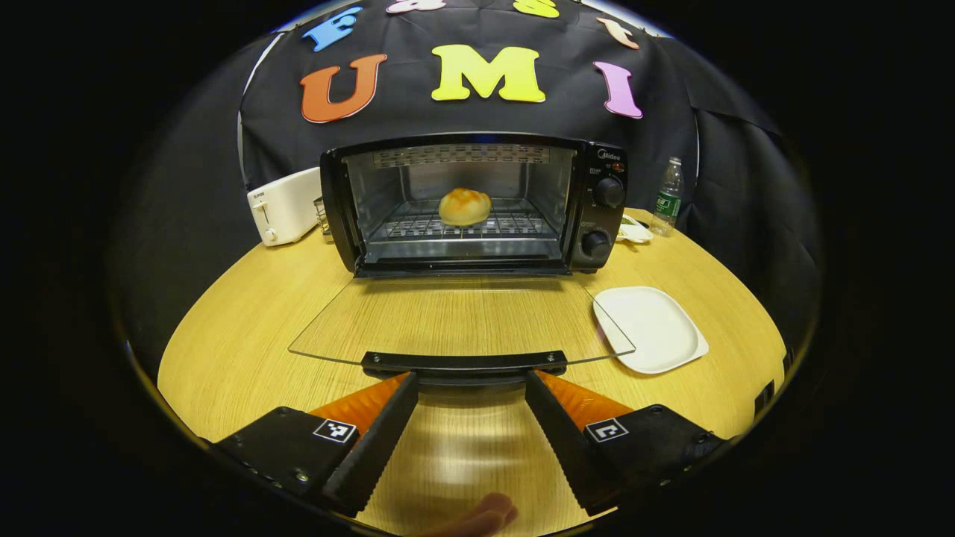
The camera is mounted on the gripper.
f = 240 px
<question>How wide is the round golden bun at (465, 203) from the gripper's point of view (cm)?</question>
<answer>That'd be about 6.7 centimetres.</answer>
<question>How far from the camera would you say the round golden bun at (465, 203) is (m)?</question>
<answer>0.283 metres.</answer>
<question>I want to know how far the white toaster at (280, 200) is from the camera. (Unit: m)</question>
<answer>It's about 0.336 metres away.</answer>
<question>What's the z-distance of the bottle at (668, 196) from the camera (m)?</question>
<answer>The camera is 0.349 metres from the bottle at (668, 196).</answer>
